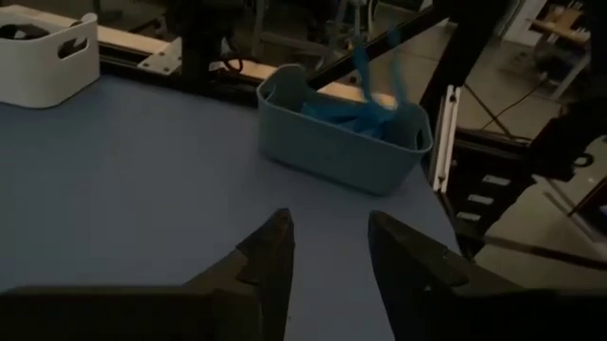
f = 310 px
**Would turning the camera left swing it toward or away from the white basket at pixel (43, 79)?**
toward

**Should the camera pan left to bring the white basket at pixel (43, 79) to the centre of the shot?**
yes

